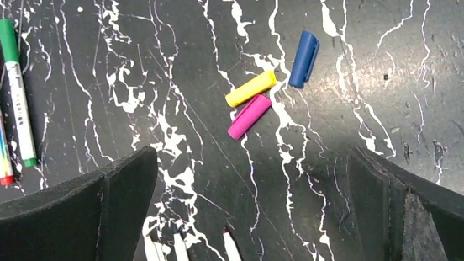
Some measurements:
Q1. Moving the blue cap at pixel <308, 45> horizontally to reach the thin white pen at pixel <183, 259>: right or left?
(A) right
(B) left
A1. B

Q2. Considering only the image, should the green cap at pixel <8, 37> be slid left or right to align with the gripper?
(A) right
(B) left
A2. A

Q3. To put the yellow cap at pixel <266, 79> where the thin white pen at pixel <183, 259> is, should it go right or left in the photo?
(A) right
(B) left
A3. B

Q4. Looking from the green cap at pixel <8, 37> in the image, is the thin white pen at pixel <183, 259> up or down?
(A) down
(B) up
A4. A

